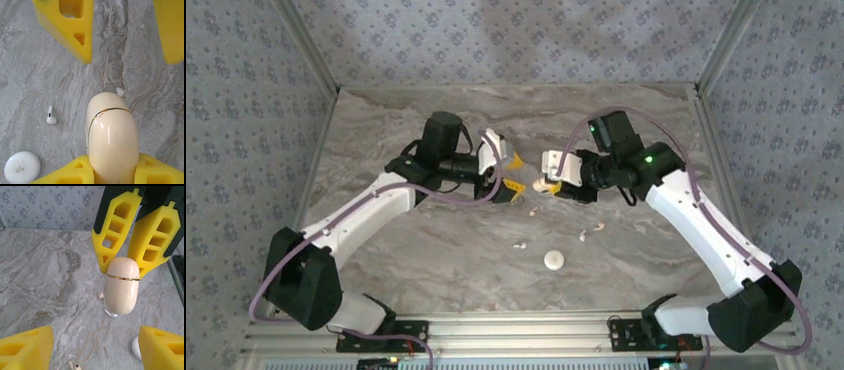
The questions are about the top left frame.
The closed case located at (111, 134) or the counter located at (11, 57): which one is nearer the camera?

The closer one is the closed case.

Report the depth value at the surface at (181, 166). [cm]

I'd say 33.1cm.

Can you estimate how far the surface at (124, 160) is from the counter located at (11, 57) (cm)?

Around 32.2cm.

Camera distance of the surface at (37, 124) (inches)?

Approximately 12.3in.

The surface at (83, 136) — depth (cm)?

It's roughly 31.8cm from the lens.

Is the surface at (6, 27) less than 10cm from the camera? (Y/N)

N

